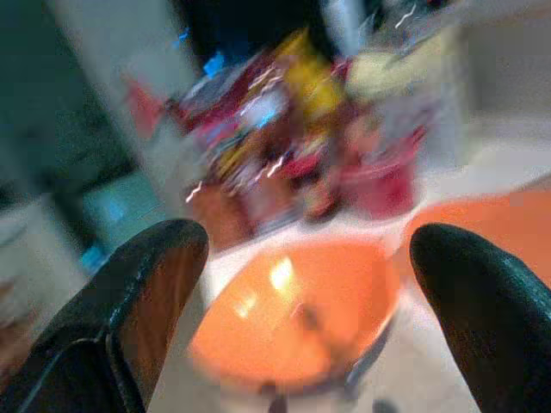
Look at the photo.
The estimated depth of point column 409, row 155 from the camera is 47.5 cm.
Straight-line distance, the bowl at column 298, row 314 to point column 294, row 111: 32.7 cm.
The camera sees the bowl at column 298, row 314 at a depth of 37.8 cm.
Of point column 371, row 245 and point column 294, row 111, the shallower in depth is point column 371, row 245.
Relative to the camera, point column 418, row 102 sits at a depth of 53.7 cm.
